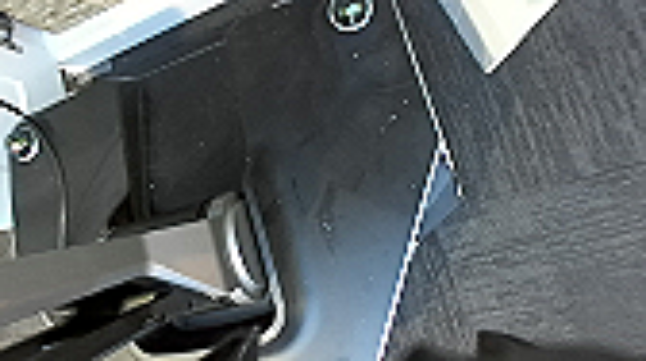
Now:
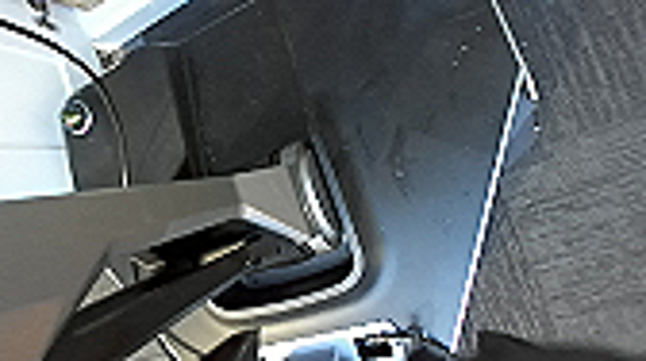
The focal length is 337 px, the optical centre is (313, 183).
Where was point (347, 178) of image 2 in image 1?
[277, 231]
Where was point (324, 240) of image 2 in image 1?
[245, 293]
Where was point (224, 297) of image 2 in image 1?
[148, 340]
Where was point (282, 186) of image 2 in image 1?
[201, 242]
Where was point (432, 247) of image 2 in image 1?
[353, 303]
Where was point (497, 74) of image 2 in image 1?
[419, 145]
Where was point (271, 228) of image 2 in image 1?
[185, 285]
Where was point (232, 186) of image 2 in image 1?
[141, 244]
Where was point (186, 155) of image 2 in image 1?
[128, 192]
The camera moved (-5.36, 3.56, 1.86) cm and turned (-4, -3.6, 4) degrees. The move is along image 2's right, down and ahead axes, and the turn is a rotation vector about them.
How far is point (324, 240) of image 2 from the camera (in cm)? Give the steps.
Same point in image 1: (245, 293)
Lens distortion: small
Corrected for the turn = (245, 293) rotated by (4, 3.6, -4) degrees = (275, 270)
Shift in x = 275 - 324 = -49 px
Pixels from centre = 275 - 313 = -38 px
Depth = (focal length * move right - pixels from centre * move ahead) / shift = (337 * (-5.36) - (-38) * 1.86) / (-49) = (-1806.32 - (-70.68)) / (-49) = -1735.64 / (-49) = 35.4 cm
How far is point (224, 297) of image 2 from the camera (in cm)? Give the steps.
Same point in image 1: (148, 340)
Lens distortion: small
Corrected for the turn = (148, 340) rotated by (4, 3.6, -4) degrees = (188, 318)
Shift in x = 188 - 224 = -36 px
Pixels from centre = 188 - 313 = -125 px
Depth = (focal length * move right - pixels from centre * move ahead) / shift = (337 * (-5.36) - (-125) * 1.86) / (-36) = (-1806.32 - (-232.5)) / (-36) = -1573.82 / (-36) = 43.7 cm
